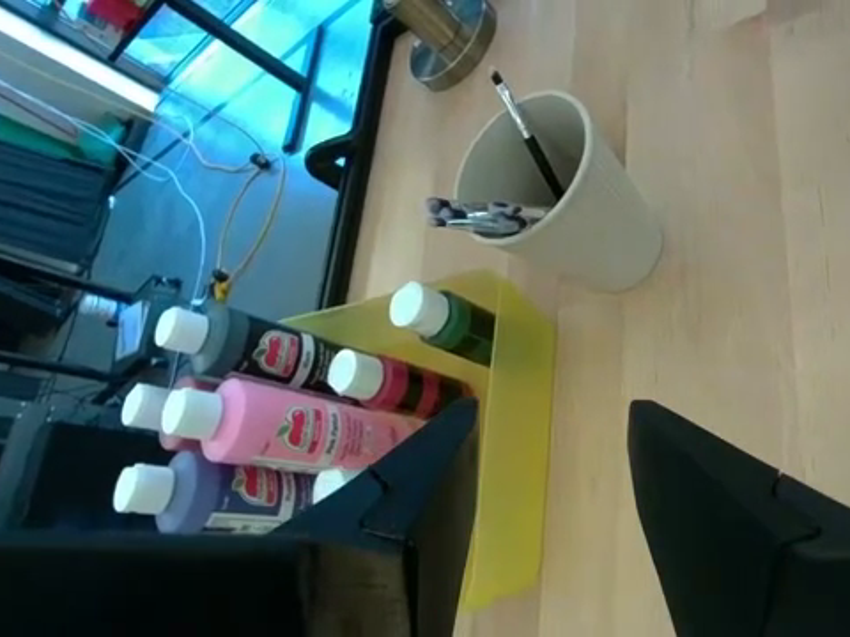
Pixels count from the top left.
[request] If the cup were pushed directly toward the centre of the photo, which way would it move in the image, right or left?
[reply] left
[request] Which side of centre, right or left, is the only one the cup is absent from?
[reply] left
